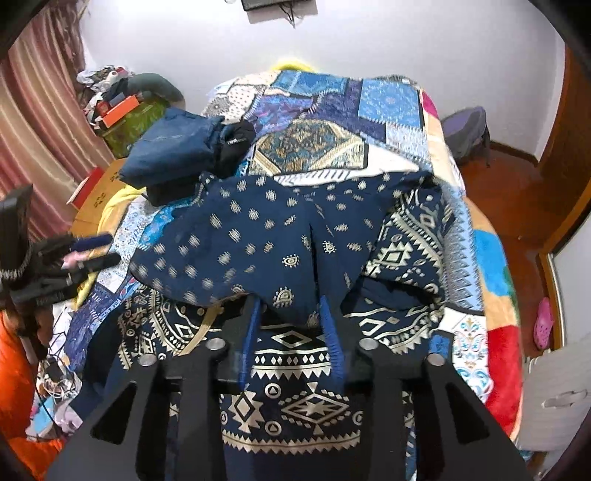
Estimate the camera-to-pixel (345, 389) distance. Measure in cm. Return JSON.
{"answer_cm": 6.4}
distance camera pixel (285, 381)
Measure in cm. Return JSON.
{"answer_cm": 14.7}
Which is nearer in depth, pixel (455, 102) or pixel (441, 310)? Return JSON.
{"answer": "pixel (441, 310)"}
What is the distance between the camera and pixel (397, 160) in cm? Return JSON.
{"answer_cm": 31.1}
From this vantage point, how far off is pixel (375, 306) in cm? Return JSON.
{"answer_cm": 17.7}
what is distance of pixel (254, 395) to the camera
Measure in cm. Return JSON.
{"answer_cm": 14.2}
